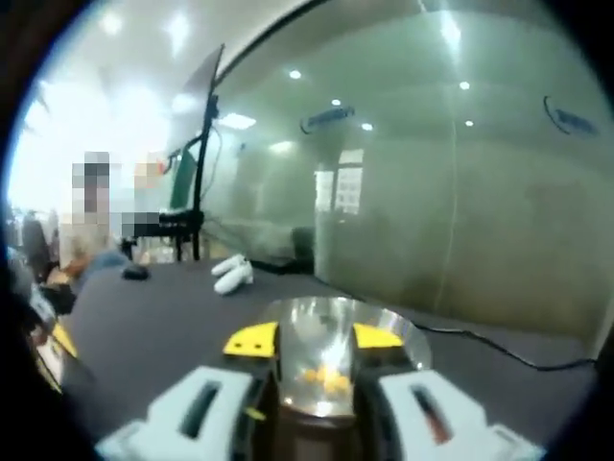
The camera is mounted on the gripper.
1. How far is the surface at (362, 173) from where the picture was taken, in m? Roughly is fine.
The distance between the lens and the surface at (362, 173) is 0.53 meters.
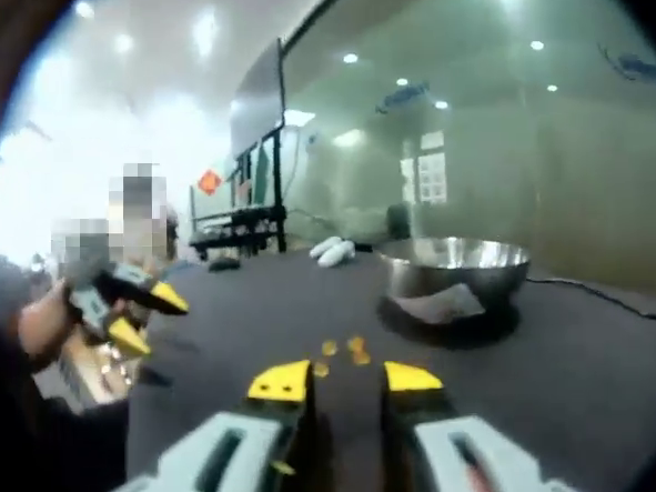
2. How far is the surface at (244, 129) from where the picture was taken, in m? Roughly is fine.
The distance between the lens and the surface at (244, 129) is 0.94 meters.
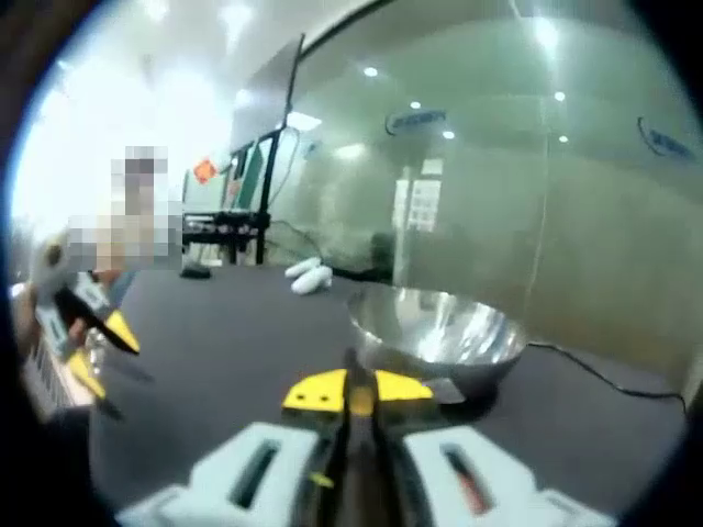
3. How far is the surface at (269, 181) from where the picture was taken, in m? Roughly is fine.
The distance between the lens and the surface at (269, 181) is 0.86 meters.
